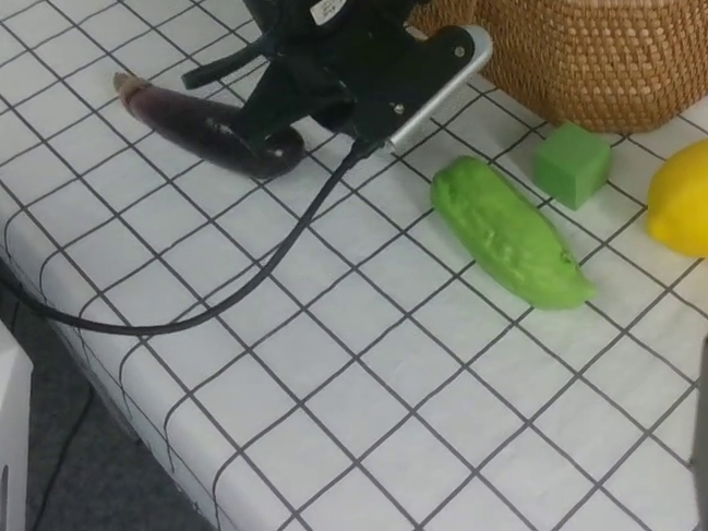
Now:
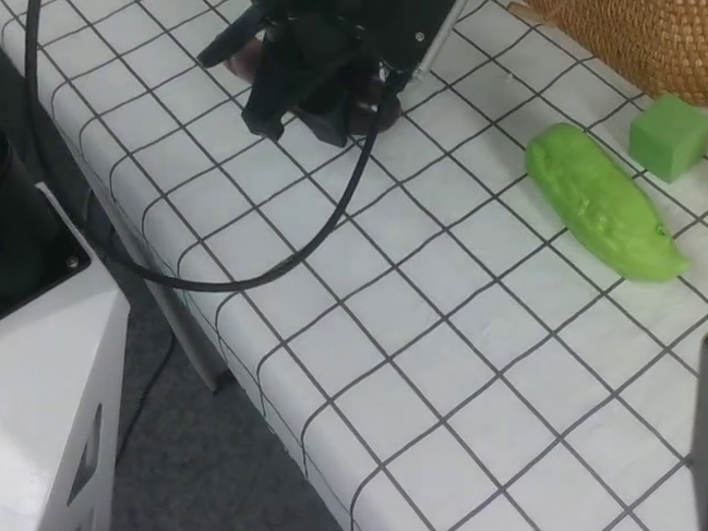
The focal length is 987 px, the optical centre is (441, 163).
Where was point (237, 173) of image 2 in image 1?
[137, 223]
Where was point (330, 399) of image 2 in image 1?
[240, 449]
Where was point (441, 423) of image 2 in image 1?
[355, 465]
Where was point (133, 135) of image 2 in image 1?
[28, 188]
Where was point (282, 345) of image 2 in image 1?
[188, 396]
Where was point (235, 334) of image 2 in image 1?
[140, 388]
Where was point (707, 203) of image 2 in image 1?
[611, 227]
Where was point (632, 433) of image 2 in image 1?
[546, 461]
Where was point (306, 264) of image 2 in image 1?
[212, 312]
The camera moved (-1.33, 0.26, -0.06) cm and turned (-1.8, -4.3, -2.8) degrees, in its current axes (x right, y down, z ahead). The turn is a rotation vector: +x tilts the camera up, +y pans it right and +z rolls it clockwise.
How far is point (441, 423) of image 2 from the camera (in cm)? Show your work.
In image 1: (355, 465)
Lens distortion: small
With the camera's turn undone = (355, 465) rotated by (1.8, 4.3, 2.8) degrees = (416, 428)
Parallax in x = 416 - 441 = -25 px
Pixels from centre = 416 - 441 = -25 px
Depth = (focal length · move right - pixels from centre · move ahead) / parallax = (987 · (-1.33) - (-25) · (-0.06)) / (-25) = (-1312.71 - 1.5) / (-25) = -1314.21 / (-25) = 52.6 cm
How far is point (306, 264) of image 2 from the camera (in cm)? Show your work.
In image 1: (212, 312)
Lens distortion: small
With the camera's turn undone = (212, 312) rotated by (1.8, 4.3, 2.8) degrees = (284, 269)
Parallax in x = 284 - 306 = -22 px
Pixels from centre = 284 - 441 = -157 px
Depth = (focal length · move right - pixels from centre · move ahead) / parallax = (987 · (-1.33) - (-157) · (-0.06)) / (-22) = (-1312.71 - 9.42) / (-22) = -1322.13 / (-22) = 60.1 cm
